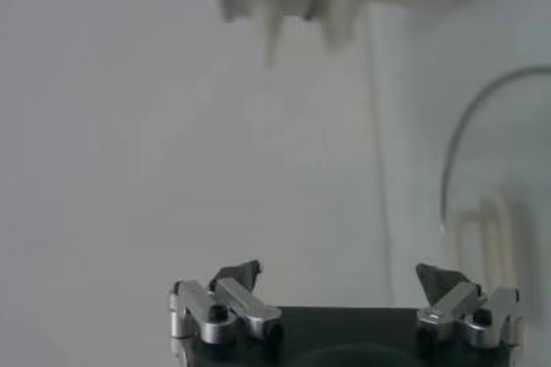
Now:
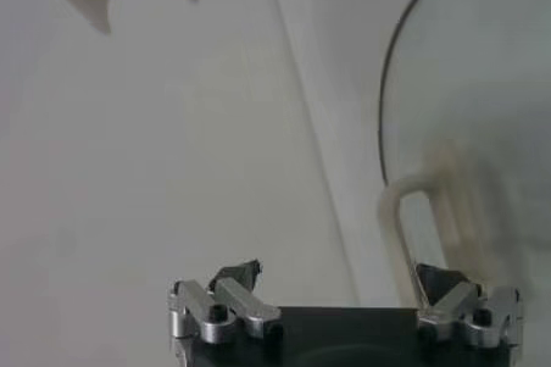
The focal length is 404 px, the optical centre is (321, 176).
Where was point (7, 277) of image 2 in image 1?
[120, 235]
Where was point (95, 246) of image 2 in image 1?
[189, 221]
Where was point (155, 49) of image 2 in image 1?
[259, 68]
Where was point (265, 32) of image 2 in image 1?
[349, 64]
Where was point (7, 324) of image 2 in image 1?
[115, 272]
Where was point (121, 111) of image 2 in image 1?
[225, 115]
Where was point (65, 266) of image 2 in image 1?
[164, 233]
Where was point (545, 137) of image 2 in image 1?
out of view
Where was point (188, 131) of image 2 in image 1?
[275, 137]
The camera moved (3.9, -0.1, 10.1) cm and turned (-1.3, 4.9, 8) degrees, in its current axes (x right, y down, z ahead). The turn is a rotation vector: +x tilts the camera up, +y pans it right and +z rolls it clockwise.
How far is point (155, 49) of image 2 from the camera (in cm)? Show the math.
Match in image 1: (259, 68)
Lens distortion: small
Corrected for the turn = (259, 68) rotated by (1.3, -4.9, -8) degrees = (207, 68)
Shift in x = 207 - 155 = 52 px
Pixels from centre = 207 - 321 = -114 px
Depth = (focal length * move right - pixels from centre * move ahead) / shift = (404 * 3.9 - (-114) * 10.1) / 52 = (1575.6 - (-1151.4)) / 52 = 2727 / 52 = 52.4 cm
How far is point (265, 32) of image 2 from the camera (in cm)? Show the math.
Match in image 1: (349, 64)
Lens distortion: small
Corrected for the turn = (349, 64) rotated by (1.3, -4.9, -8) degrees = (298, 54)
Shift in x = 298 - 265 = 33 px
Pixels from centre = 298 - 321 = -23 px
Depth = (focal length * move right - pixels from centre * move ahead) / shift = (404 * 3.9 - (-23) * 10.1) / 33 = (1575.6 - (-232.3)) / 33 = 1807.9 / 33 = 54.8 cm
